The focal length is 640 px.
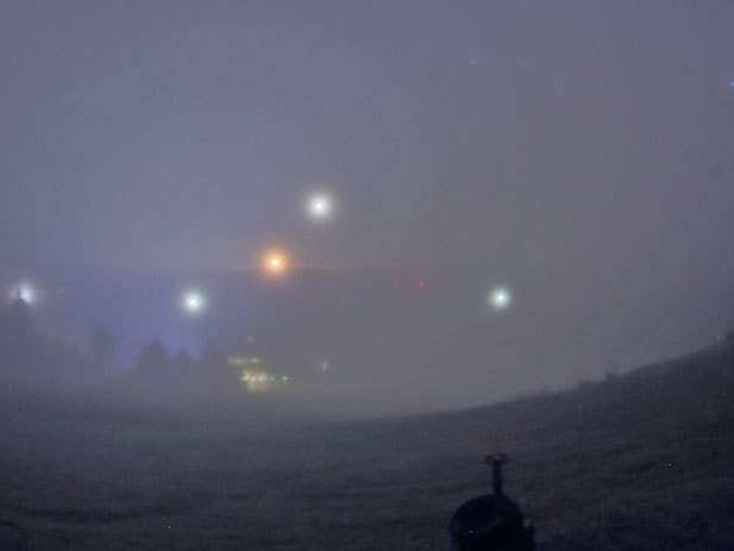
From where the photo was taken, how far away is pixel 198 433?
33440 mm

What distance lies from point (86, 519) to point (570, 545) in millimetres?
11327

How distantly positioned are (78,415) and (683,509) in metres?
35.3

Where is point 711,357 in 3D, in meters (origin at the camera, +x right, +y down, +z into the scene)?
(13.88, 3.28, 25.76)

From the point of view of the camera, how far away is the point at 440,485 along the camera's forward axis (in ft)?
57.6

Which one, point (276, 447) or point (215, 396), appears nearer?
point (276, 447)

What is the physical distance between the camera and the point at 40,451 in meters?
24.7

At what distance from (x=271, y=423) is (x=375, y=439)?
1372cm

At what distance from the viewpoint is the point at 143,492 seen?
19.2 meters

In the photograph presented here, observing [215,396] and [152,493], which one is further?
[215,396]

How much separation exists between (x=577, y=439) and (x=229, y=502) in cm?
1069

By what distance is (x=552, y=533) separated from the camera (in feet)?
37.6

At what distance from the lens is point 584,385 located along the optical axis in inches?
1283

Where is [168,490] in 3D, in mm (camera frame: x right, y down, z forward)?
(-6060, 6556, 19601)

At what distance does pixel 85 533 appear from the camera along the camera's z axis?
14.0 metres

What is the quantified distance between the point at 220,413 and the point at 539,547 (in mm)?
40115

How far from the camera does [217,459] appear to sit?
84.0 ft

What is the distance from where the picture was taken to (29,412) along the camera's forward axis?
3526 cm

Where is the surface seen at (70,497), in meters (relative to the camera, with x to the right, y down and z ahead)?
(-8.25, 6.16, 17.84)

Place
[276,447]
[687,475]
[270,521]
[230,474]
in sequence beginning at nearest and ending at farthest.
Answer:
[687,475]
[270,521]
[230,474]
[276,447]

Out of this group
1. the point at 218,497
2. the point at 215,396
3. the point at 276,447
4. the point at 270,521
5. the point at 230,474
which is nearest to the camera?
the point at 270,521

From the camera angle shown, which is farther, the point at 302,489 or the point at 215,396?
the point at 215,396

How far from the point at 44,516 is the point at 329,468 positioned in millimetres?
9372
